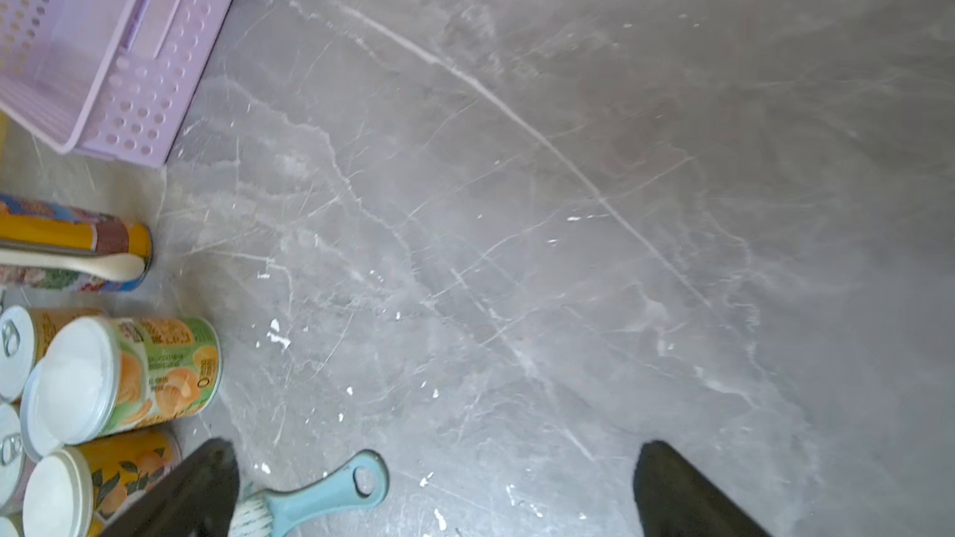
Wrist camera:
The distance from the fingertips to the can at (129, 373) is 28.0 cm.
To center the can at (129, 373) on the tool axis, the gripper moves 20.0 cm to the left and 12.7 cm down.
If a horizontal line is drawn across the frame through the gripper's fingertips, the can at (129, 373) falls above it.
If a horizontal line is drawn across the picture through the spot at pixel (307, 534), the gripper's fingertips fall above it.
